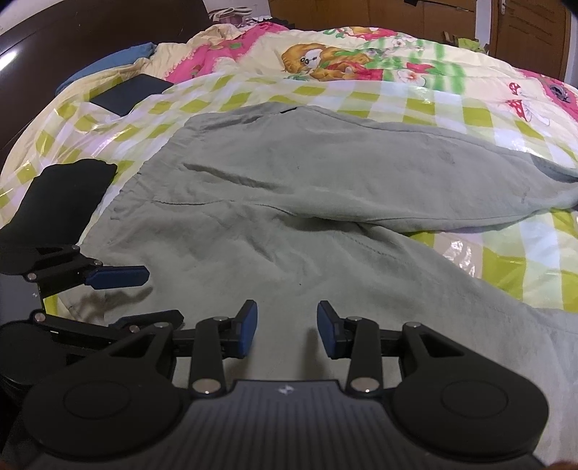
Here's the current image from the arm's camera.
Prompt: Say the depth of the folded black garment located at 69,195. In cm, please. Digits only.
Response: 32.1

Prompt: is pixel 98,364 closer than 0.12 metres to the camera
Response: Yep.

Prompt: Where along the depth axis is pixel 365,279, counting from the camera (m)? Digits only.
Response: 0.208

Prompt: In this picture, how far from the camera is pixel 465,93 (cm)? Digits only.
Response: 40.5

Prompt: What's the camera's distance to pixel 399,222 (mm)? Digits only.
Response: 229

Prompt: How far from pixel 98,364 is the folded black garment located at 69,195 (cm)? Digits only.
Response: 41.3

